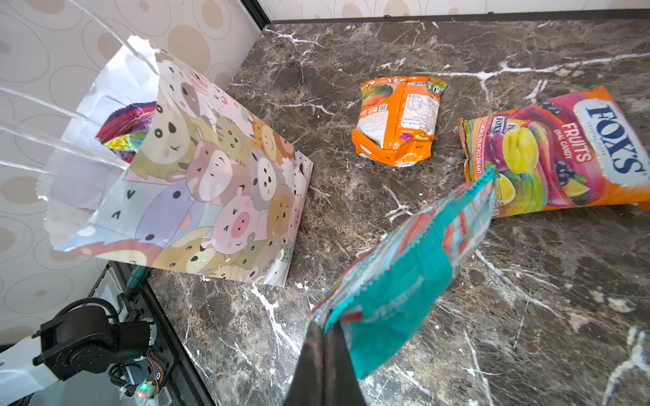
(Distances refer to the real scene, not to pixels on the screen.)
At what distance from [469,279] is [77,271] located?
879 mm

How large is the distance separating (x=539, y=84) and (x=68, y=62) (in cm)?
82.7

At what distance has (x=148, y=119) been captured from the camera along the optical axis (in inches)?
9.99

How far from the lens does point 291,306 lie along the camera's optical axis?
35.2 centimetres

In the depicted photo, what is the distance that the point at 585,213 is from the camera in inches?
9.44

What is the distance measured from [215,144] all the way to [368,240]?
0.23m

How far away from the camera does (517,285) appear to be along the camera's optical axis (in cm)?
24.5

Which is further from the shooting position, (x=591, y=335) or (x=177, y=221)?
(x=591, y=335)

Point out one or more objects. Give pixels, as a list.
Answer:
- teal packet (405, 281)

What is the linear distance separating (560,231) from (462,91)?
0.699ft

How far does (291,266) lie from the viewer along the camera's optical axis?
0.37m

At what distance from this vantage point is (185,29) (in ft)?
1.91

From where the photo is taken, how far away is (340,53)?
485 mm

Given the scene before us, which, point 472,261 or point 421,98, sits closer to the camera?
point 472,261

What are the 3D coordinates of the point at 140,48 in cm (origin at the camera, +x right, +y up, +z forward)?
(-18.3, 14.2, 22.5)

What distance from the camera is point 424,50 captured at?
0.39 m

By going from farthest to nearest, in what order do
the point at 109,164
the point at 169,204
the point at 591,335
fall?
the point at 109,164
the point at 591,335
the point at 169,204

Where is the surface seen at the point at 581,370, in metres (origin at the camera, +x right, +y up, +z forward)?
(0.234, -0.146, 0.207)
